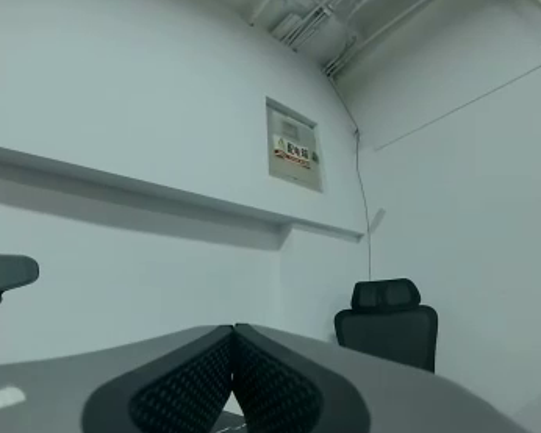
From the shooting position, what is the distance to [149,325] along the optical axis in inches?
30.32

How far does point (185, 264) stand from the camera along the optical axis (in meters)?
0.925

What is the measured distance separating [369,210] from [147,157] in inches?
57.48

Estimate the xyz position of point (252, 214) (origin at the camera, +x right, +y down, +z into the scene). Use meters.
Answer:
(-0.086, -0.007, 1.138)

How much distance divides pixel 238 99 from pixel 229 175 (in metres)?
0.476

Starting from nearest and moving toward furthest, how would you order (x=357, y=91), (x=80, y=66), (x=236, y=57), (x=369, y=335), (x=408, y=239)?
(x=80, y=66) < (x=369, y=335) < (x=236, y=57) < (x=408, y=239) < (x=357, y=91)

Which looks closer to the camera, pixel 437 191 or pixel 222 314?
pixel 222 314

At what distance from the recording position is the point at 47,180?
0.641 m

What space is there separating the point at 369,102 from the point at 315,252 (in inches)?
52.03

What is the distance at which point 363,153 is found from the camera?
1758 millimetres

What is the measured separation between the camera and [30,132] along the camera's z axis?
1.695 feet

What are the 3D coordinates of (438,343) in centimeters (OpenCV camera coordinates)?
(95.8, 70.2, 112.8)

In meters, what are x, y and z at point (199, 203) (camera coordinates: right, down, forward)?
(-0.307, -0.054, 0.990)

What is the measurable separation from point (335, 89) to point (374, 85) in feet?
1.192

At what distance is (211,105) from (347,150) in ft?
3.614

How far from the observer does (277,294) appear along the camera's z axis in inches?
46.68

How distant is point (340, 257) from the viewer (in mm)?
1416

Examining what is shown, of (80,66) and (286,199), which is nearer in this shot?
(80,66)

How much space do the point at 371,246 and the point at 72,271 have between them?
1.675 m

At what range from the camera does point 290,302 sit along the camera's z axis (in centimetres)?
113.4

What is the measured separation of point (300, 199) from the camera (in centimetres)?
124.0

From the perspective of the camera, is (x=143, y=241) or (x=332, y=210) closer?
(x=143, y=241)

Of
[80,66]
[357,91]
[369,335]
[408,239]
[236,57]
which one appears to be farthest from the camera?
[357,91]
